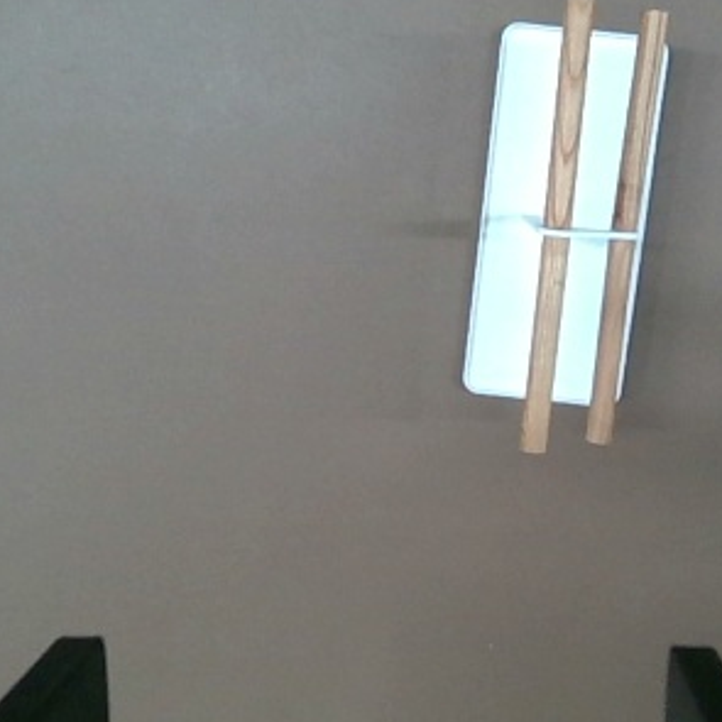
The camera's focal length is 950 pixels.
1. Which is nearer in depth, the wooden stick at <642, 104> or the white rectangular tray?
wooden stick
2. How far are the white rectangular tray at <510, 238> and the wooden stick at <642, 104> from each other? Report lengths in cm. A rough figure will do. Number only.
14
